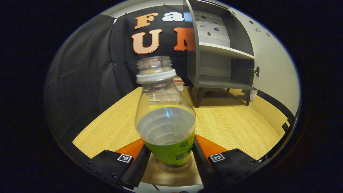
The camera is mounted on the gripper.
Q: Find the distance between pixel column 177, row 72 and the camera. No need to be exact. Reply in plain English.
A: The camera is separated from pixel column 177, row 72 by 75 cm.
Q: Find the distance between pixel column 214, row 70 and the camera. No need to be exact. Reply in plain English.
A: The camera is separated from pixel column 214, row 70 by 55 cm.
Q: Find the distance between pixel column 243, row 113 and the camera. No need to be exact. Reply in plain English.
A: The camera is separated from pixel column 243, row 113 by 32 cm.
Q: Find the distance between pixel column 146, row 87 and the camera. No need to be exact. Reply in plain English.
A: The camera is separated from pixel column 146, row 87 by 8 cm.
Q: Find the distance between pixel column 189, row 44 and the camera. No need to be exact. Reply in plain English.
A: The camera is separated from pixel column 189, row 44 by 41 cm.
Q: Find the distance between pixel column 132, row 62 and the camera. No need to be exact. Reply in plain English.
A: The camera is separated from pixel column 132, row 62 by 73 cm.
